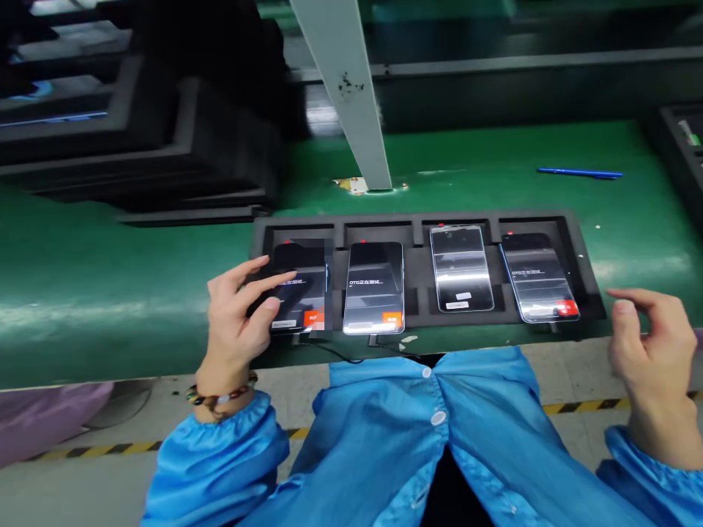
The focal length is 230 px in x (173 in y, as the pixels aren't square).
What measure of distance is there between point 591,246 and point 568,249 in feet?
0.207

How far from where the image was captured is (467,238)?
312 mm

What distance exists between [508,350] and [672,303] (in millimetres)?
336

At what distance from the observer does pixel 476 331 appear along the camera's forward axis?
287mm

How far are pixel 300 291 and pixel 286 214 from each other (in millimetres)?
174

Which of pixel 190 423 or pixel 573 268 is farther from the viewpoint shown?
pixel 190 423

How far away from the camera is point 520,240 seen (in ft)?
0.971

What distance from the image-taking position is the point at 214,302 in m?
0.318

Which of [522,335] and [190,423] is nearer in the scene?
[522,335]

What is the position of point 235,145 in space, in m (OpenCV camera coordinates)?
(-0.143, -0.203, 0.344)

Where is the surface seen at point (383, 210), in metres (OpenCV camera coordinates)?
(0.055, -0.117, 0.382)

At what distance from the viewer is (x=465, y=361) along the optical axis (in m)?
0.386

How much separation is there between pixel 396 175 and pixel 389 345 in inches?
14.44

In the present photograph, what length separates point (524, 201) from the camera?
0.318 m

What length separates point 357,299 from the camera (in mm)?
338

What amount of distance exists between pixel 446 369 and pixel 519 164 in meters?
0.497

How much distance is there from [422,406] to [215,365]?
253 millimetres

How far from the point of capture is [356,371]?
1.555ft

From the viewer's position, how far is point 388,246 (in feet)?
1.136

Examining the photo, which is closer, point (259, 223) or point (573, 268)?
point (573, 268)

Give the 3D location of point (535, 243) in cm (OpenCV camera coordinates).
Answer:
(27.7, -4.0, 28.8)
